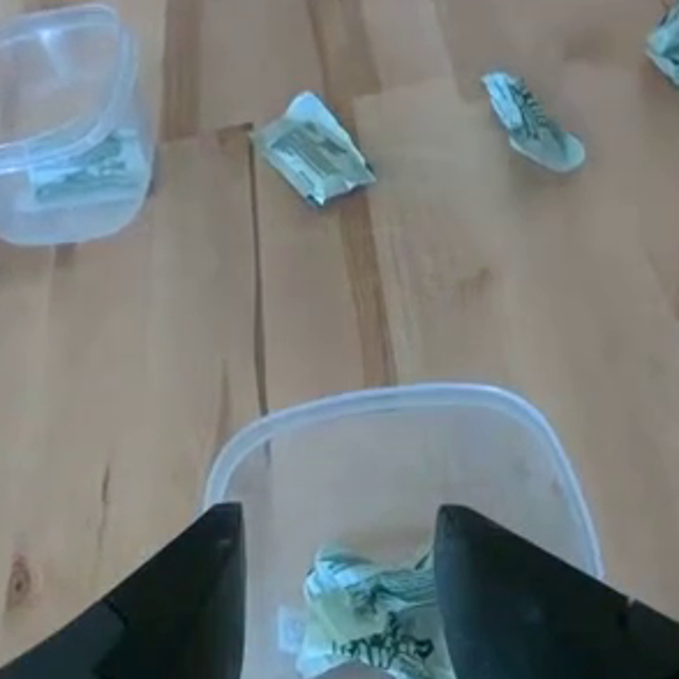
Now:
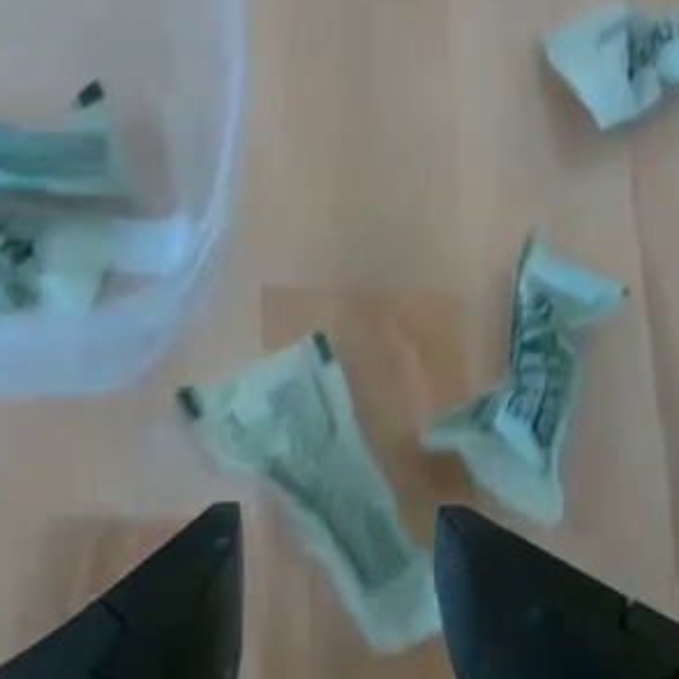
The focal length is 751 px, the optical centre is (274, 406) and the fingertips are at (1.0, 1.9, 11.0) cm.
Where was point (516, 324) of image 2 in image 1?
out of view
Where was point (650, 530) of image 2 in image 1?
out of view
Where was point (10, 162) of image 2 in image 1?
[412, 595]
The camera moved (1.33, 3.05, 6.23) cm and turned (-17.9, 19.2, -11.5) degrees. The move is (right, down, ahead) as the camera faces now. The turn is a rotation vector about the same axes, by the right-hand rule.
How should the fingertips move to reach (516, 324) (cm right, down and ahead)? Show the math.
In image 1: out of view, so can't triangulate
Depth: about 15.2 cm
Right of the camera = (x - centre x) * depth / focal length = (516 - 274) * 15.2 / 751 = 4.9 cm
Down from the camera = (y - centre y) * depth / focal length = (324 - 406) * 15.2 / 751 = -1.7 cm
From the fingertips = (right, down, depth) - fingertips = (4.9, -1.7, 15.2) - (1.0, 1.9, 11.0) = (3.9, -3.6, 4.2) cm
Between the fingers? no
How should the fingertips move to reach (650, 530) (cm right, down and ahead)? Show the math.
In image 1: out of view, so can't triangulate
Depth: about 15.5 cm
Right of the camera = (x - centre x) * depth / focal length = (650 - 274) * 15.5 / 751 = 7.8 cm
Down from the camera = (y - centre y) * depth / focal length = (530 - 406) * 15.5 / 751 = 2.6 cm
From the fingertips = (right, down, depth) - fingertips = (7.8, 2.6, 15.5) - (1.0, 1.9, 11.0) = (6.8, 0.7, 4.5) cm
Between the fingers? no
